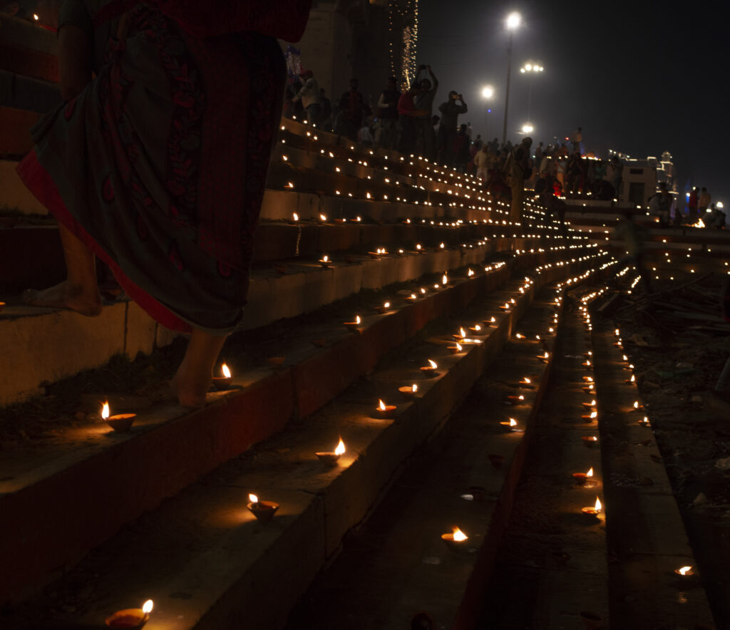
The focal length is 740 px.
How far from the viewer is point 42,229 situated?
2.78 metres

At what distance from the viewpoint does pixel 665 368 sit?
9312mm

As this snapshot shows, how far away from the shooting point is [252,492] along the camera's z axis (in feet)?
7.61

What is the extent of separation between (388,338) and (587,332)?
583cm

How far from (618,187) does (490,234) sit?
1977 cm

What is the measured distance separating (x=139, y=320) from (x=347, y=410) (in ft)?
3.41

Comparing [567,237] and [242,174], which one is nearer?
[242,174]

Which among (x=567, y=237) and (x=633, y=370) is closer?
(x=633, y=370)

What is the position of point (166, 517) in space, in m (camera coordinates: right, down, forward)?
(-0.57, 0.58, 2.11)

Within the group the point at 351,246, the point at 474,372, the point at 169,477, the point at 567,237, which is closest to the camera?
the point at 169,477

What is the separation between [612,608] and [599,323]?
1023 cm

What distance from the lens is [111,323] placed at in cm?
260

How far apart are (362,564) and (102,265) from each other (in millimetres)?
1518

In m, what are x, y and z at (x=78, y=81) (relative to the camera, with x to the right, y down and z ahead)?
(-0.94, -0.76, 2.41)

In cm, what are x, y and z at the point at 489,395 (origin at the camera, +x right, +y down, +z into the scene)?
(82, 53, 487)

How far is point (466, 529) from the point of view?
8.86 ft

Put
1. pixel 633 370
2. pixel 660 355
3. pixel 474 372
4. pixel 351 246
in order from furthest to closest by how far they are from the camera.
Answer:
pixel 660 355 > pixel 633 370 > pixel 351 246 > pixel 474 372

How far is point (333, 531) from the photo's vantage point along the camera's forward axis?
2.41 meters

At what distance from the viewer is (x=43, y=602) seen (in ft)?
5.43

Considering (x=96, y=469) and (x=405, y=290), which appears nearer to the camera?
(x=96, y=469)

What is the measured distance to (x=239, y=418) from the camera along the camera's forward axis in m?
2.62

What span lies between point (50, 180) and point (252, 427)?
42.8 inches

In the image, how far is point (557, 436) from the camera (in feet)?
16.0
